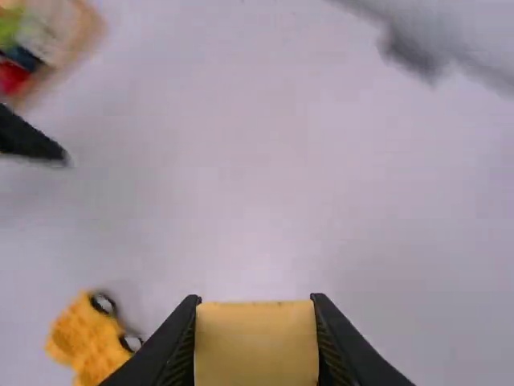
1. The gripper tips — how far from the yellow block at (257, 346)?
1.5 cm
